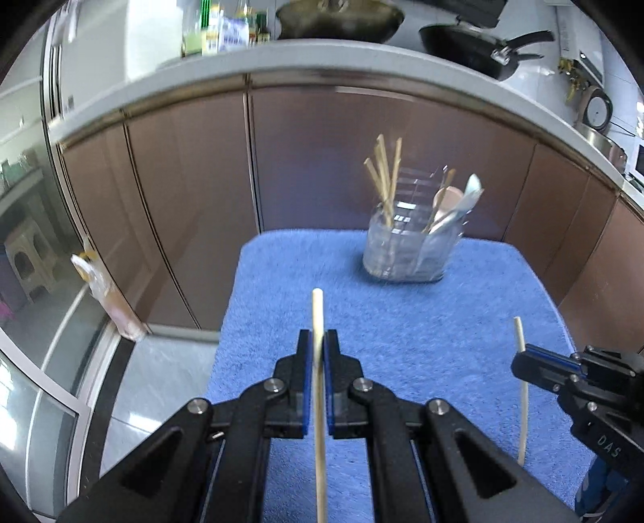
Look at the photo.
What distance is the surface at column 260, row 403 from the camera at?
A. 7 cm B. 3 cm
A
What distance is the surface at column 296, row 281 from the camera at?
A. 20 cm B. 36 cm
B
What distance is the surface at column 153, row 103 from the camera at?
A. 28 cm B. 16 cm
A
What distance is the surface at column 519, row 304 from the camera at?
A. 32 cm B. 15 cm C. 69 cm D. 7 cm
A
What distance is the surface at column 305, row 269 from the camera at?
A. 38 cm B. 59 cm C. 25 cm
A
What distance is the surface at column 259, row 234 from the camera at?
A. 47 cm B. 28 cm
A
